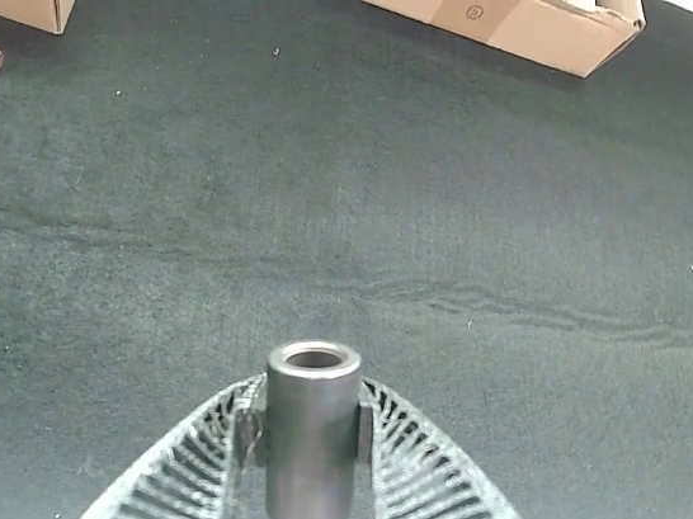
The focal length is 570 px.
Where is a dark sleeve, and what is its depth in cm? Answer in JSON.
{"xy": [312, 443], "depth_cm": 11.7}
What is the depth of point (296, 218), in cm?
29.0
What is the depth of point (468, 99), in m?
0.357
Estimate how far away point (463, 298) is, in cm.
30.9
